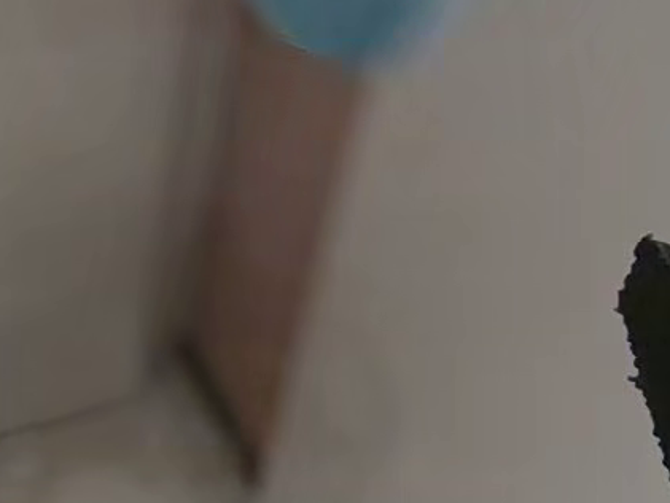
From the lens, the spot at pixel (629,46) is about 51.5 cm away.
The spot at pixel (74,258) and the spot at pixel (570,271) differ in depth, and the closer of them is the spot at pixel (570,271).
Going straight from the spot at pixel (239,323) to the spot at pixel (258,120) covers 26.2 cm.
